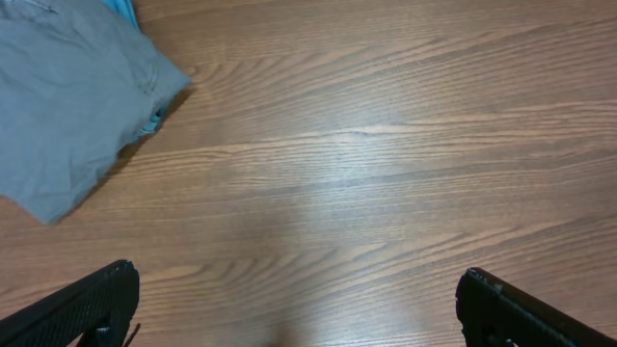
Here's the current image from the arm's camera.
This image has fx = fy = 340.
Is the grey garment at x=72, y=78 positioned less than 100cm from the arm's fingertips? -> yes
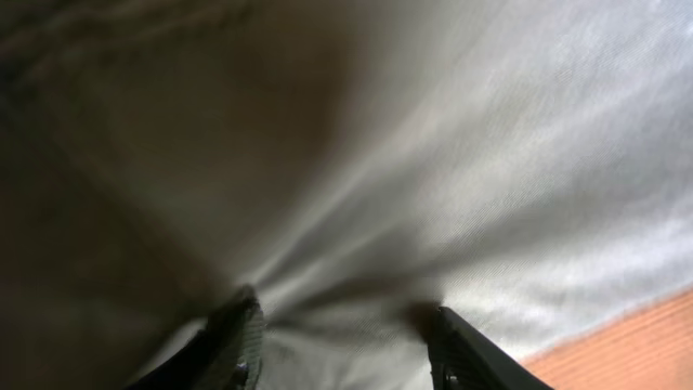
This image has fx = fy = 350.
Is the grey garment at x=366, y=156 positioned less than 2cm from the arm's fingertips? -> no
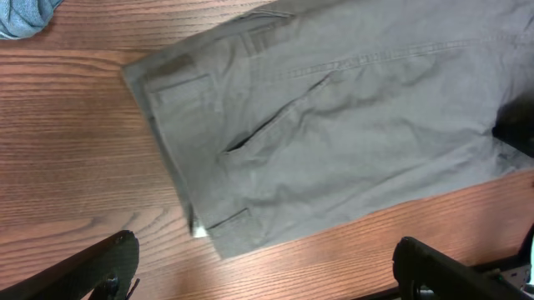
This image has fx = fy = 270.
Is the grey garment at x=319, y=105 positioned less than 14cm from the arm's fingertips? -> no
